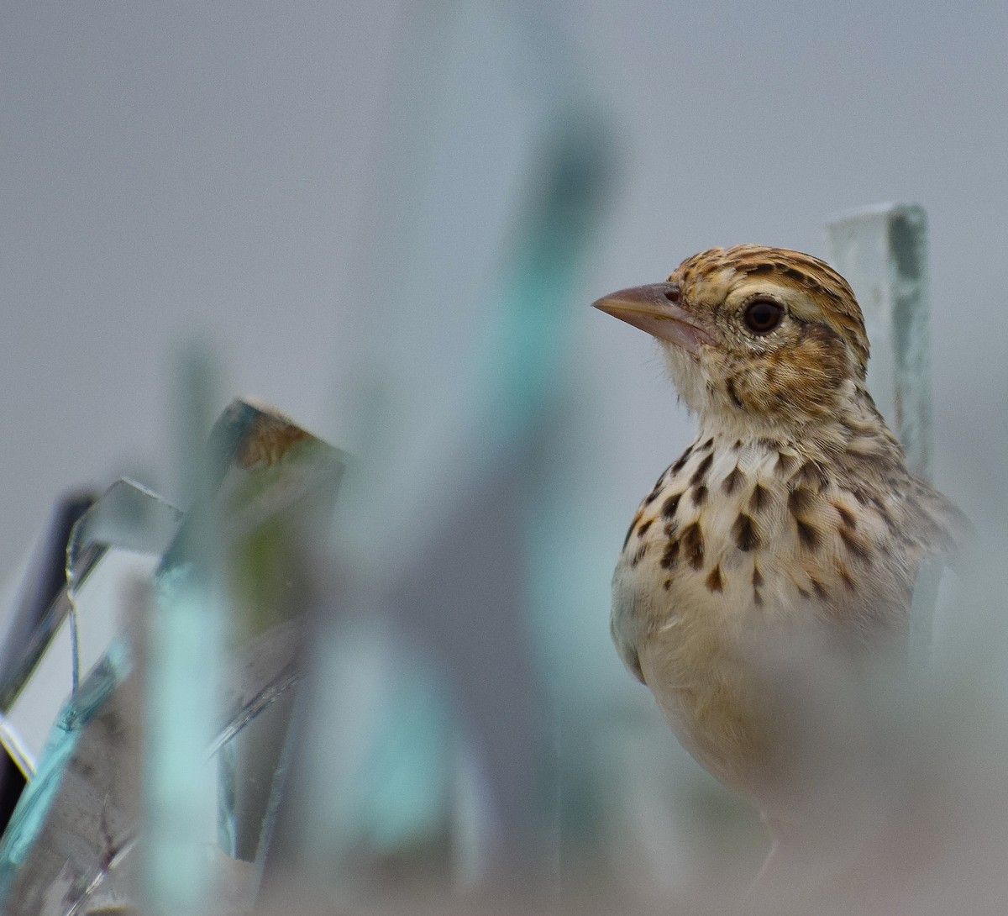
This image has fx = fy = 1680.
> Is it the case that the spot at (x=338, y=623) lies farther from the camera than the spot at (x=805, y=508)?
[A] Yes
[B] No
B
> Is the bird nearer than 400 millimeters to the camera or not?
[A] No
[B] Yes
B
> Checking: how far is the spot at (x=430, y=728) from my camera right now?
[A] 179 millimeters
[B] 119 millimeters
A
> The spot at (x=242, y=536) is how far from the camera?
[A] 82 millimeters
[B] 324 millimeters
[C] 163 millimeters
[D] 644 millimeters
C
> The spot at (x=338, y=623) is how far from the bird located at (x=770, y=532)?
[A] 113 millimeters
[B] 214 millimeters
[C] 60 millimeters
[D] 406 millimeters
C
